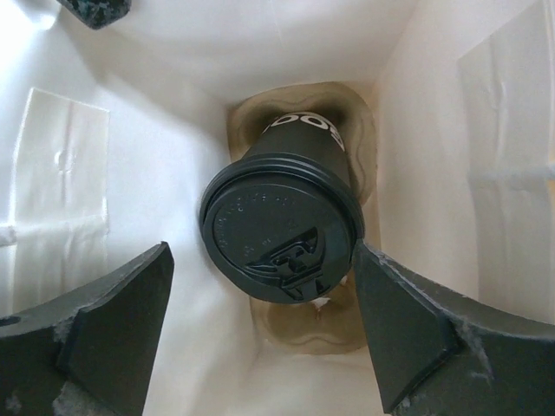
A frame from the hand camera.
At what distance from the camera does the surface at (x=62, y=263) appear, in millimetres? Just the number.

112

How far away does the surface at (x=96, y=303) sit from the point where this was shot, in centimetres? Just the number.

8.5

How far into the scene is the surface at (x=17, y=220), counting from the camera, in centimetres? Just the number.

9.8

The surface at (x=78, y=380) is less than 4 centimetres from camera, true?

No

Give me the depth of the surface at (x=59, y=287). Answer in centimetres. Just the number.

11.0

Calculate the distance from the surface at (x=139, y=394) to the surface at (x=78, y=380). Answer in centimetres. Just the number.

4.1

